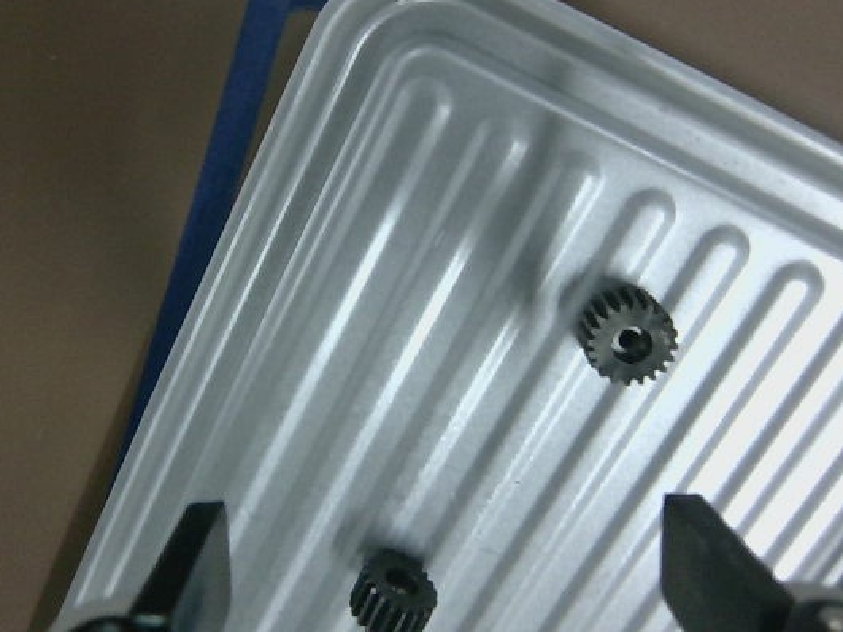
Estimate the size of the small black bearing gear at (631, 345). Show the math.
Actual size ≈ 2.2 cm
Opposite edges: (609, 289), (644, 376)
Size in pixels = √((644 - 609)² + (376 - 289)²) = 94 px
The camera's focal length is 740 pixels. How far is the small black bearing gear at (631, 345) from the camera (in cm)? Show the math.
Depth = focal length × actual size / size in pixels = 740 × 2.2 / 94 = 17.3 cm
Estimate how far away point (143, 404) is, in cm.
20.1
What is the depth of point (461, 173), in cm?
17.8
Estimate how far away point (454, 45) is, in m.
0.171
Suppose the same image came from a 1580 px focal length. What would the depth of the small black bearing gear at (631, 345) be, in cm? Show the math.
Depth = focal length × actual size / size in pixels = 1580 × 2.2 / 94 = 37.0 cm
